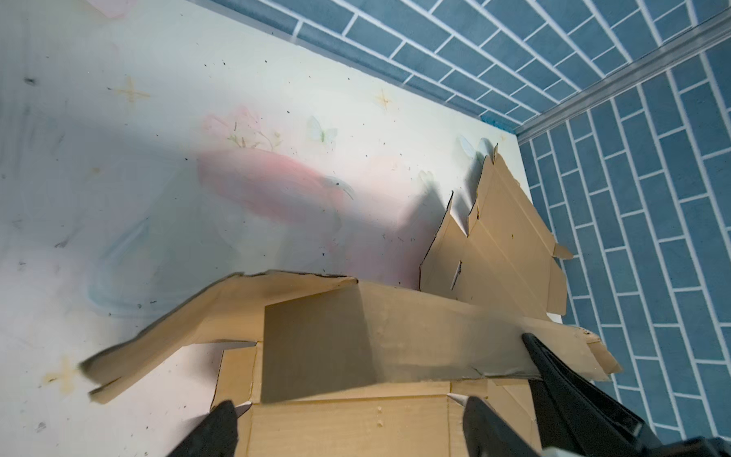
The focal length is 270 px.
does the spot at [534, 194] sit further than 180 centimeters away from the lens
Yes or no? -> No
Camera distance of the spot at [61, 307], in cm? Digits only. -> 17.7
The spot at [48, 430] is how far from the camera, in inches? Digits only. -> 6.1
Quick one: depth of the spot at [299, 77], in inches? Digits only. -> 14.3
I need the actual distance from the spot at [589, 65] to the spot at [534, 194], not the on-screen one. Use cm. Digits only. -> 27.9
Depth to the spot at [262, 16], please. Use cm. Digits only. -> 37.2
